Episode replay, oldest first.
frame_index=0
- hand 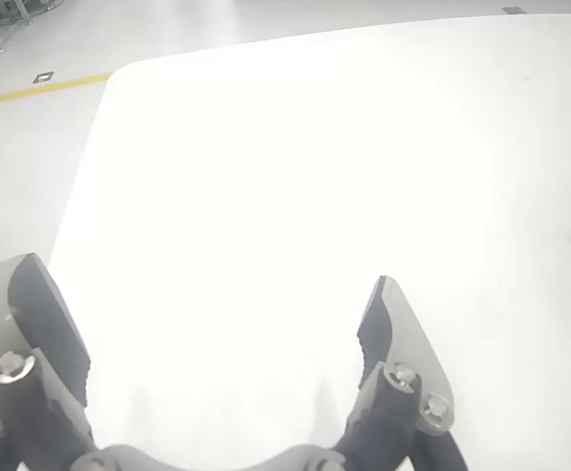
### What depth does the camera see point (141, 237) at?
269 mm

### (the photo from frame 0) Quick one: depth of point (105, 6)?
2668 mm

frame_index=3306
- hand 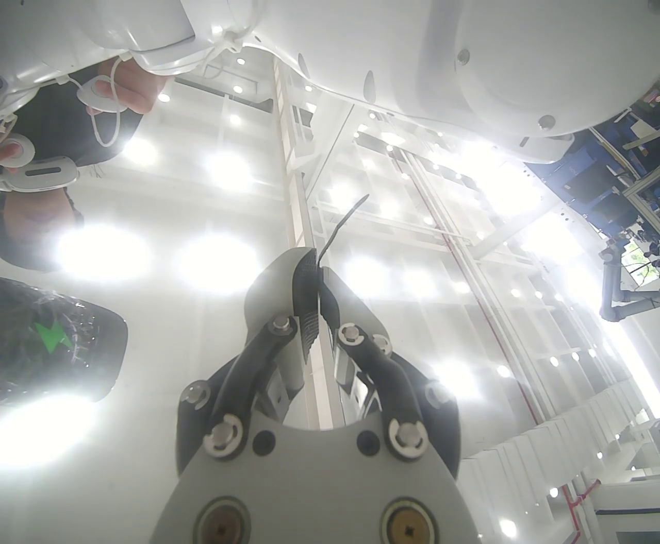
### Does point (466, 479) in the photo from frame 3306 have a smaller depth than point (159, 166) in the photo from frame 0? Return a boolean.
False

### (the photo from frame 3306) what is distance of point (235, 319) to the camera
2961 mm

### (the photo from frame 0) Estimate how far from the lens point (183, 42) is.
2119 mm

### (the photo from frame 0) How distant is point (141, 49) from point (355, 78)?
2228 mm

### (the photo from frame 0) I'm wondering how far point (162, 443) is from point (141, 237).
166 mm

